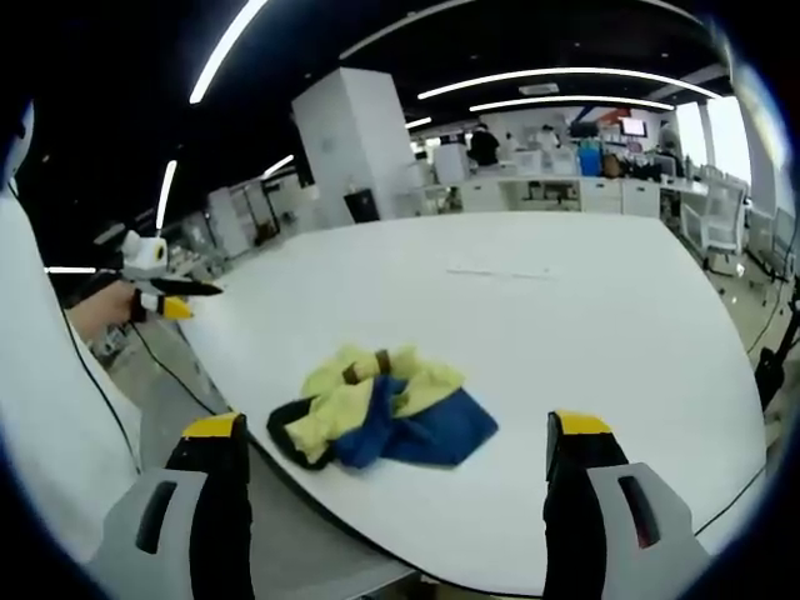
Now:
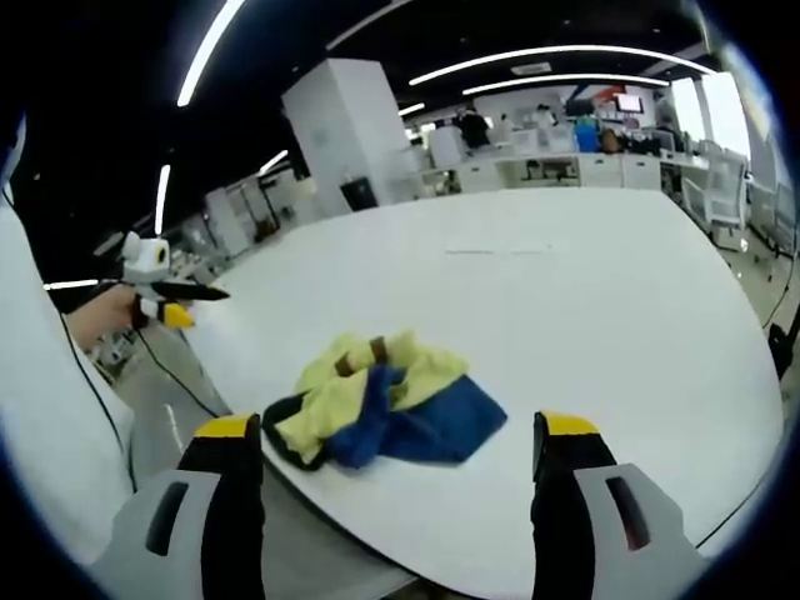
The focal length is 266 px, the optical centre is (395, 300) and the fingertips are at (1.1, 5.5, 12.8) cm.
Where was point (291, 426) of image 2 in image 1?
[301, 428]
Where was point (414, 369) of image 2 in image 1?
[415, 380]
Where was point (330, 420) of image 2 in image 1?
[337, 424]
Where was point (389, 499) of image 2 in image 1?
[392, 498]
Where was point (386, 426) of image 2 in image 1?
[389, 431]
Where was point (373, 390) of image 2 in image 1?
[377, 398]
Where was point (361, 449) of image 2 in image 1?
[364, 451]
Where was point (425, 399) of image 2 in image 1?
[425, 408]
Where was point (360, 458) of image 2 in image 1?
[362, 459]
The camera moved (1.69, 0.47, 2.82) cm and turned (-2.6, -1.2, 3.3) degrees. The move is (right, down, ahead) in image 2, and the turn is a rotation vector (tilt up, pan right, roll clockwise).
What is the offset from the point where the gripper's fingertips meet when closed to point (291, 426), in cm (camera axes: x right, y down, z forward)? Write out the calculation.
Match in image 1: (301, 428)
Lens distortion: too large to triangulate
Estimated depth ≈ 25.1 cm
Right of the camera ≈ -11.3 cm
Down from the camera ≈ 13.8 cm
From the fingertips = (right, down, depth) - fingertips = (-11.3, 13.8, 25.1) - (1.1, 5.5, 12.8) = (-12.4, 8.3, 12.3) cm
If I closed now, would that point be between the fingertips? no
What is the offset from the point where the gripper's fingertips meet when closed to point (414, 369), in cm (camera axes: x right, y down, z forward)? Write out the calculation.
Match in image 1: (415, 380)
Lens distortion: small
Corrected for the turn = (415, 380) rotated by (2.6, 1.2, -3.3) degrees = (425, 366)
Parallax in x = 425 - 414 = 11 px
Pixels from centre = 425 - 395 = 30 px
Depth = (focal length · move right - pixels from centre · move ahead) / parallax = (266 · 1.69 - 30 · 2.82) / 11 = (449.54 - 84.6) / 11 = 364.94 / 11 = 33.2 cm
Right of the camera ≈ 2.5 cm
Down from the camera ≈ 8.8 cm
From the fingertips = (right, down, depth) - fingertips = (2.5, 8.8, 33.2) - (1.1, 5.5, 12.8) = (1.4, 3.3, 20.4) cm
If I closed now, would that point be between the fingertips? no
